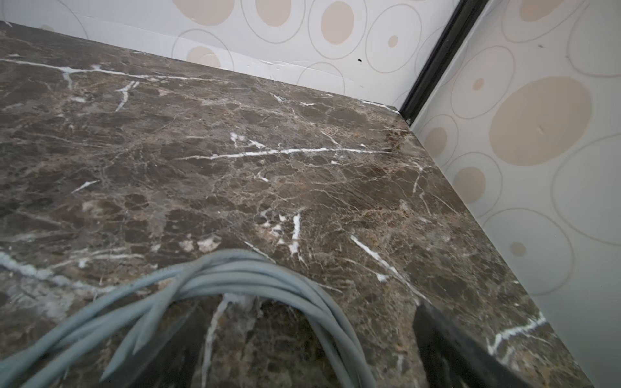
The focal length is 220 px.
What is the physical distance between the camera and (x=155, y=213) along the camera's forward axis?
17.3 centimetres

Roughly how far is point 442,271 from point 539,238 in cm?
16.8

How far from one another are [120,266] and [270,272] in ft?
0.33

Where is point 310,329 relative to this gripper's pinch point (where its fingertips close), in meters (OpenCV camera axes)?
(0.001, 0.037, 0.053)

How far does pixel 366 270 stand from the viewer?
0.19 m

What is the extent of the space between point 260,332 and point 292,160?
16.8 cm

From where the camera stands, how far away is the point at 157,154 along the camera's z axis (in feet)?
0.69

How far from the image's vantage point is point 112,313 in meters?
0.12

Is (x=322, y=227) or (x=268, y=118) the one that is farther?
(x=268, y=118)

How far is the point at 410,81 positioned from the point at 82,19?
0.58m

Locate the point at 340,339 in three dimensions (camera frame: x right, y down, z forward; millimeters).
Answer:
(18, 80, 127)

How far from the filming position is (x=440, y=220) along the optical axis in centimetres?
25.3

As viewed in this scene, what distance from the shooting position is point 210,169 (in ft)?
0.71

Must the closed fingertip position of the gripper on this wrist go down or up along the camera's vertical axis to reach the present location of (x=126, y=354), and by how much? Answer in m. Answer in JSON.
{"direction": "down", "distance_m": 0.025}

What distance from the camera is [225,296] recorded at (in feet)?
0.48

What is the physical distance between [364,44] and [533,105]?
272mm

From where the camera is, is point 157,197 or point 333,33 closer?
point 157,197

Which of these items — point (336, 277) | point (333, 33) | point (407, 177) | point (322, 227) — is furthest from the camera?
point (333, 33)

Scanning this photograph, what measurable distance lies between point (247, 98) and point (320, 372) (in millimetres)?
317

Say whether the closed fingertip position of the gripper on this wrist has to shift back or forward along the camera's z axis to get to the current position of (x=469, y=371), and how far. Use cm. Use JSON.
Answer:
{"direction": "back", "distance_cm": 2.9}

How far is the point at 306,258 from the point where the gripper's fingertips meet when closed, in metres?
0.09

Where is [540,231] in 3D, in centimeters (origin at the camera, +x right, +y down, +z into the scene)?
(28.3, 4.5, 26.6)

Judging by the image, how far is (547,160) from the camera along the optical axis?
26.6 centimetres

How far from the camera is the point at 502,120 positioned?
31.9cm

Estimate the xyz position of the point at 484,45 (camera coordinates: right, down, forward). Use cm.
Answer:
(28.5, -22.6, 35.5)

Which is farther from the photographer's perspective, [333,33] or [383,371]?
[333,33]

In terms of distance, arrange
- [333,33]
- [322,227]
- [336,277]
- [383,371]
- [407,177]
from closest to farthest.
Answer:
[383,371], [336,277], [322,227], [407,177], [333,33]
